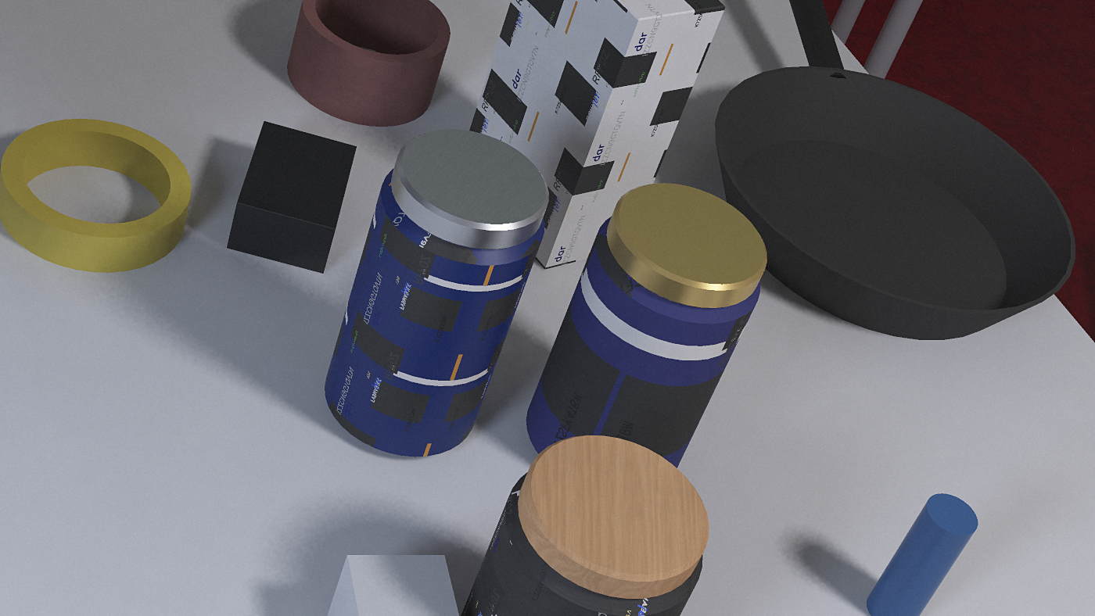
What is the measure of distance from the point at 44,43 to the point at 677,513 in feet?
1.716

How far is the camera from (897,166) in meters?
1.234

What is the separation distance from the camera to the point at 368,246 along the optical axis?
85.1cm

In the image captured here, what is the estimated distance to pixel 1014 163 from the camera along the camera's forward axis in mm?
1208

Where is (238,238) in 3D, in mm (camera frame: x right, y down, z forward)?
(-165, -37, 979)

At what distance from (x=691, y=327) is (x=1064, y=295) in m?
1.662

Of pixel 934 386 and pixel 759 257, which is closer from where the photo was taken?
pixel 759 257

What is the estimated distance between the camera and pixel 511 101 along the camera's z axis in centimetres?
103.9

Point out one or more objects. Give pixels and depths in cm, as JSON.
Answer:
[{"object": "pan", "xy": [887, 198], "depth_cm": 120.1}, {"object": "cylinder", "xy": [924, 557], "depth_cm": 88.1}]

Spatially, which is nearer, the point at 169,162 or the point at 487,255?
the point at 487,255

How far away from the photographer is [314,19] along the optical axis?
108.5 centimetres

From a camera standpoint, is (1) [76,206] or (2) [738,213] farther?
(1) [76,206]

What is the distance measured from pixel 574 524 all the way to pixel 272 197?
314 millimetres

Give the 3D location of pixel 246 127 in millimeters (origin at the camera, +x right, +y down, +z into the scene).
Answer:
(-176, -106, 1069)

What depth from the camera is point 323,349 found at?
0.948 metres

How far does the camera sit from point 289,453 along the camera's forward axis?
886 millimetres

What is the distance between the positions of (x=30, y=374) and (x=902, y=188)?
0.601 metres

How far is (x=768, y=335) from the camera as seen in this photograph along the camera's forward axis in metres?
1.063
